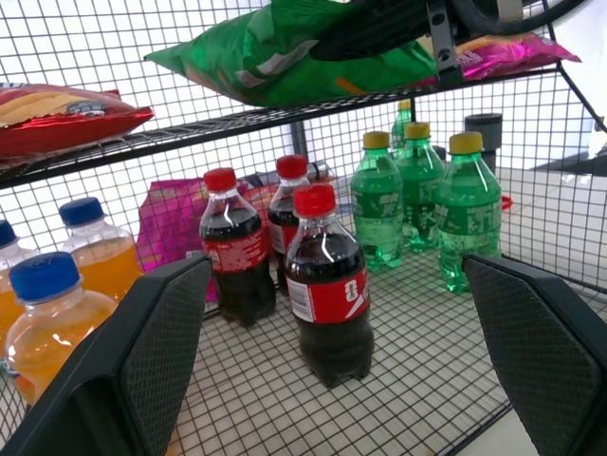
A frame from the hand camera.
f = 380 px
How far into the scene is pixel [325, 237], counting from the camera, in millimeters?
Roughly 259 millimeters
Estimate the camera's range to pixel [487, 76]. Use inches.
Roughly 10.7 inches
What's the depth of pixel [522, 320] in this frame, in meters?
Roughly 0.077 meters
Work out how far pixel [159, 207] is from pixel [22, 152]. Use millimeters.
Roughly 345 millimeters
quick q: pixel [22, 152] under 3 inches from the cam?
No
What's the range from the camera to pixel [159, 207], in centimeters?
Roughly 47.8 centimeters
